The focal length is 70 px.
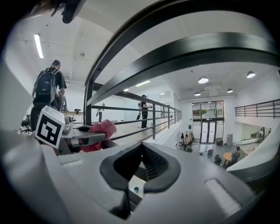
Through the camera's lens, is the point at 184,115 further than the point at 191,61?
Yes

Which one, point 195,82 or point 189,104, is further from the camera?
point 189,104

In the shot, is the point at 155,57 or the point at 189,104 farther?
the point at 189,104

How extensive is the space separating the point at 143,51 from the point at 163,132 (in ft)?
7.214

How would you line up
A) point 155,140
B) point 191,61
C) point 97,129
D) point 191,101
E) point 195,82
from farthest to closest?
1. point 191,101
2. point 195,82
3. point 155,140
4. point 97,129
5. point 191,61

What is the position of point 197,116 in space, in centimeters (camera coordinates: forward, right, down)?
(539.1, 548.7, 63.0)

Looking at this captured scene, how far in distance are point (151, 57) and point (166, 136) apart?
1.672 meters

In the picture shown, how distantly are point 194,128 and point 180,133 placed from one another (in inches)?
60.95

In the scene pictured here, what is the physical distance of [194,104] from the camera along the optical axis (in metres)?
5.606

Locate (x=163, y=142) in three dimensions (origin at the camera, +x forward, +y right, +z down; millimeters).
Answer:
(1184, 421, 628)

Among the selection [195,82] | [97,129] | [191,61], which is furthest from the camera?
[195,82]

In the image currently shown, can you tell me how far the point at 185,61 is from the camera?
118 millimetres

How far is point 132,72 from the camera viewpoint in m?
0.124

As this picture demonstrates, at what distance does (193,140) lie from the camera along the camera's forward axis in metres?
5.298

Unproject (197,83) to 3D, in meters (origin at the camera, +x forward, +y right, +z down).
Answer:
(3.718, 3.979, -1.921)

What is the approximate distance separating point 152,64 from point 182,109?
23.882 ft

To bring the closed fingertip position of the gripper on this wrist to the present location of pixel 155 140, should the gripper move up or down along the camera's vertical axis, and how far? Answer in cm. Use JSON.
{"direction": "down", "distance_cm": 58.3}

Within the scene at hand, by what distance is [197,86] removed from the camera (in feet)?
13.568

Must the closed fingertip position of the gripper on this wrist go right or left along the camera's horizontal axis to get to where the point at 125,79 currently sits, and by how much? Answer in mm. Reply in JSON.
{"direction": "left", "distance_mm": 30}

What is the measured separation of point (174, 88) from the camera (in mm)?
3381

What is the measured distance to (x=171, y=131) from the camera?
193.0cm

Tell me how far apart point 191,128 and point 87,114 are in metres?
7.534

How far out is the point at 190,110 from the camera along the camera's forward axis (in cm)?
570.1

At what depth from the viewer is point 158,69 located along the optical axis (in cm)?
12.1

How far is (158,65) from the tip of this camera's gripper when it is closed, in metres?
0.152

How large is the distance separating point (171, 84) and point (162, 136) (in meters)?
2.485

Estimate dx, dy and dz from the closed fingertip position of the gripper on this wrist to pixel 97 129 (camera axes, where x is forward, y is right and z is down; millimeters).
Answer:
(85, -141, 13)
